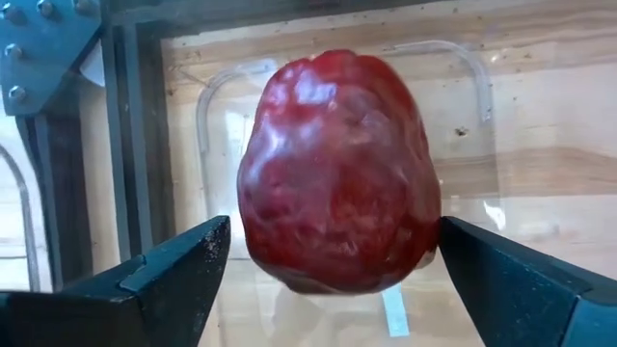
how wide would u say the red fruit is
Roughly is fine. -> 0.06 m
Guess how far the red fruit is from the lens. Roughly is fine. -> 0.08 m
